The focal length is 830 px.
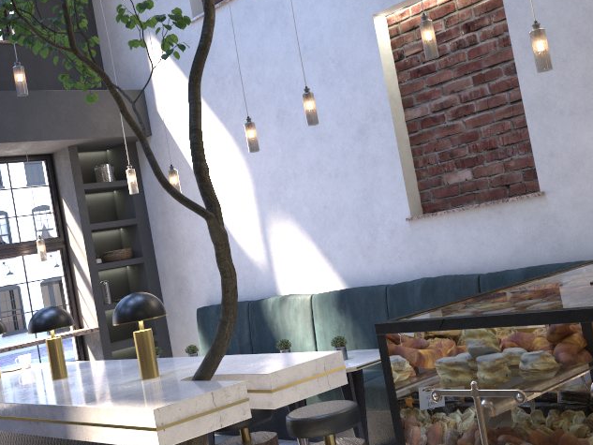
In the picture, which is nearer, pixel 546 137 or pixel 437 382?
pixel 437 382

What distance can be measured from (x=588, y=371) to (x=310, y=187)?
5.39 meters

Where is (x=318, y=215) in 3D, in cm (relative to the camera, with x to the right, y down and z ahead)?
(19, -6, 709)

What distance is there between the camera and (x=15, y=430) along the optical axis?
4099 mm

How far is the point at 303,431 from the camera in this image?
3982 mm

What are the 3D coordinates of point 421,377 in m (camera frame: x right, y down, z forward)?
(0.32, 0.40, 2.16)

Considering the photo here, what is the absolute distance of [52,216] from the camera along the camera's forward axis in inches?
349

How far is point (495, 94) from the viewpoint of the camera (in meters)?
5.80

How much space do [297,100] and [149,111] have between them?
7.74 ft

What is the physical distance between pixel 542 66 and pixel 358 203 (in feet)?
8.76

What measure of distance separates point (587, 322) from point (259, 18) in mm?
6012

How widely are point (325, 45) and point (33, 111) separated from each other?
3080mm

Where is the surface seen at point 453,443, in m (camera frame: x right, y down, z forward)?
(0.40, 0.56, 2.10)

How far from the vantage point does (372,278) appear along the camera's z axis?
6.70m

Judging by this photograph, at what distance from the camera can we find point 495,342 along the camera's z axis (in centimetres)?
197

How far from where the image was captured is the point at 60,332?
8731 millimetres

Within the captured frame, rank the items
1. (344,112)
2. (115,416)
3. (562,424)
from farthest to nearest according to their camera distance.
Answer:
(344,112), (115,416), (562,424)

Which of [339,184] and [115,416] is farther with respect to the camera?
[339,184]

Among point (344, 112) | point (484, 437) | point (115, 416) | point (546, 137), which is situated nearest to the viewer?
point (484, 437)

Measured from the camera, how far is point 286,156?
288 inches

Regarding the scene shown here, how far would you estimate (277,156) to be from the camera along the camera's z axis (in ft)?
24.3

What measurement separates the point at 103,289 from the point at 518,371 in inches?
288

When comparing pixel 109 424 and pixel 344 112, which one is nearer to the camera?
pixel 109 424
